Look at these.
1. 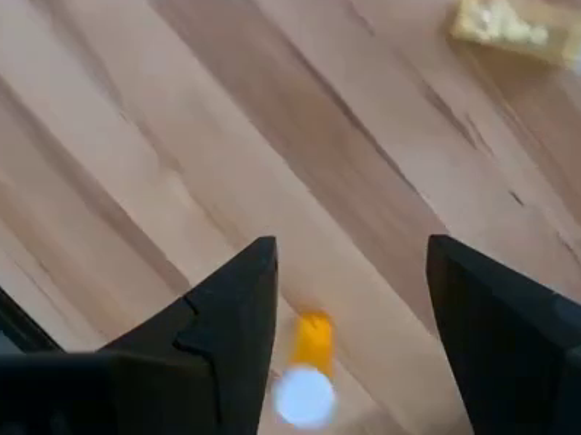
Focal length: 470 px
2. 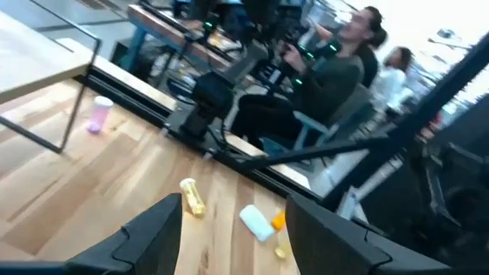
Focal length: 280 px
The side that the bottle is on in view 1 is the right.
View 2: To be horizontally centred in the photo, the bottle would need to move right.
